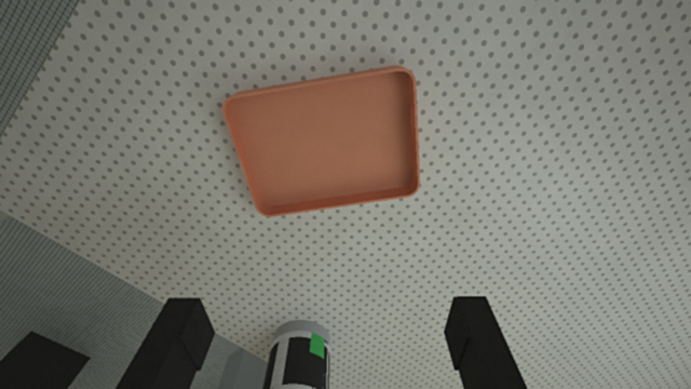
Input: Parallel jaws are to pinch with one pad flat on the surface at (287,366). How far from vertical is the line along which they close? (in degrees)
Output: 90°
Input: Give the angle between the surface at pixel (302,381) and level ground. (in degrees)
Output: 90°
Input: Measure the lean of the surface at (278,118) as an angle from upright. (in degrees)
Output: 90°
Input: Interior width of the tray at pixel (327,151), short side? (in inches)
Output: 4 inches
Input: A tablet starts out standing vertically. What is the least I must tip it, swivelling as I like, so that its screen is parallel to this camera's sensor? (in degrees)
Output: 62°
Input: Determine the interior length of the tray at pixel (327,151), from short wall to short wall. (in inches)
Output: 5 inches
